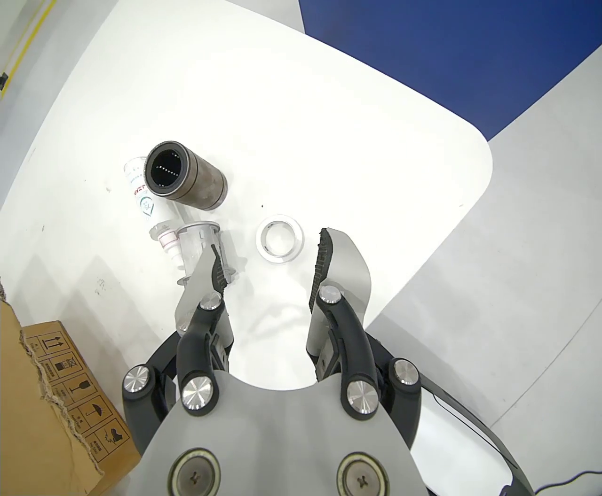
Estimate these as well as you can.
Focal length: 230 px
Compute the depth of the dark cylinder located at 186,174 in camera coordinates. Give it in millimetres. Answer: 192 millimetres, roughly.
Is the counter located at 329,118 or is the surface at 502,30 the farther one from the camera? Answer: The surface at 502,30 lies farther out.
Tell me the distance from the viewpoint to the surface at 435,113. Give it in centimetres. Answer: Depth: 20.5 centimetres.
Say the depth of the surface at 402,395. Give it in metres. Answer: I'd estimate 0.065 metres.
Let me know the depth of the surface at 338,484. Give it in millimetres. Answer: It's about 45 millimetres away.
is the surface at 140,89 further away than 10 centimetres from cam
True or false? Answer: True
